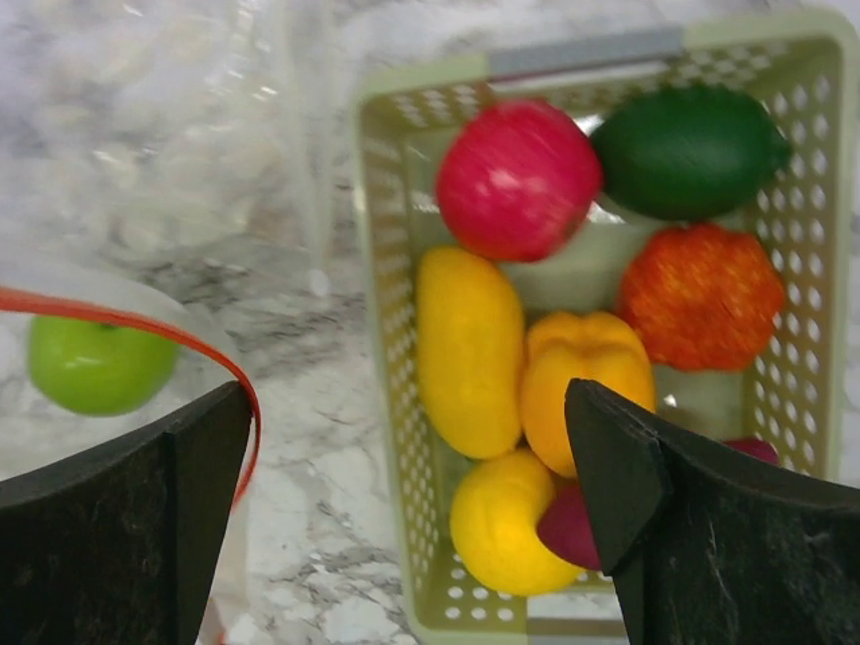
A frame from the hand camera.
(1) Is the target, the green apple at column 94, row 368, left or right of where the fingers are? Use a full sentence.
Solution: To reach the green apple at column 94, row 368, the hand has to go left.
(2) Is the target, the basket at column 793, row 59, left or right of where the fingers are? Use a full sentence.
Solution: To reach the basket at column 793, row 59, the hand has to go right.
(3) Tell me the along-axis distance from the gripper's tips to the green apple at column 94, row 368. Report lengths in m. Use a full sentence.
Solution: The forward offset of the green apple at column 94, row 368 from the gripper's fingertips along the gripper's axis is 0.082 m.
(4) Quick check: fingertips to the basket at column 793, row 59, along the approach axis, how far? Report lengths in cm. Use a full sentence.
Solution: Moving straight along its axis, the tool tip reaches the level of the basket at column 793, row 59 after 15.0 cm.
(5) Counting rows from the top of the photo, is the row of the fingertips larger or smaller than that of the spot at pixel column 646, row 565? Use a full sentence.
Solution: The row number is smaller for the fingertips.
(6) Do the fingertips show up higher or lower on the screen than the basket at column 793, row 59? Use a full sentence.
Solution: The fingertips are lower in the photo.
